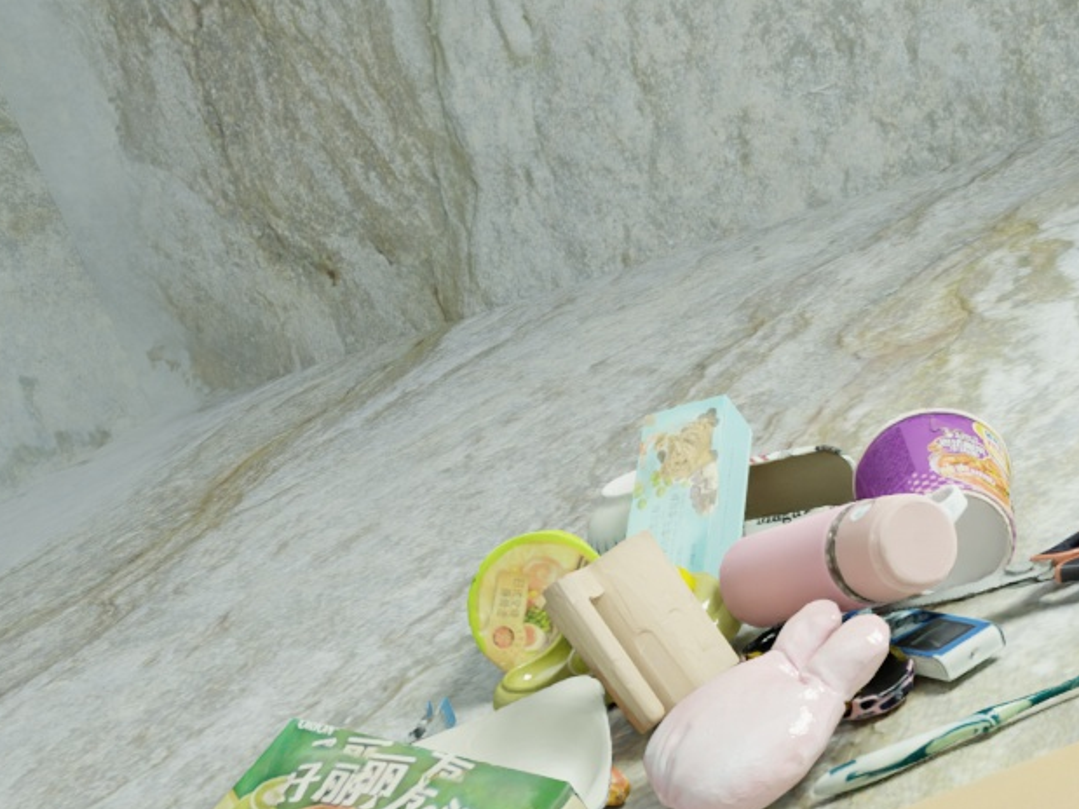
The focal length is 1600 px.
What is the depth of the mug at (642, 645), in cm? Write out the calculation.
Opposite edges: (589, 564), (691, 693)
True size ≈ 10.3 cm
Size in pixels = √((691 - 589)² + (693 - 564)²) = 164 px
Depth = focal length × true size / size in pixels = 1600 × 10.3 / 164 = 100.5 cm
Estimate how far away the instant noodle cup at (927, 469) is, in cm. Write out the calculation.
Opposite edges: (934, 409), (936, 591)
True size ≈ 12.1 cm
Size in pixels = √((936 - 934)² + (591 - 409)²) = 182 px
Depth = focal length × true size / size in pixels = 1600 × 12.1 / 182 = 106.4 cm
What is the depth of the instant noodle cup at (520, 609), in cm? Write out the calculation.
Opposite edges: (564, 530), (500, 670)
True size ≈ 11.6 cm
Size in pixels = √((564 - 500)² + (670 - 530)²) = 154 px
Depth = focal length × true size / size in pixels = 1600 × 11.6 / 154 = 120.5 cm
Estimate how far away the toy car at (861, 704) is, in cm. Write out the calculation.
Opposite edges: (742, 656), (913, 689)
True size ≈ 10.5 cm
Size in pixels = √((913 - 742)² + (689 - 656)²) = 174 px
Depth = focal length × true size / size in pixels = 1600 × 10.5 / 174 = 96.6 cm
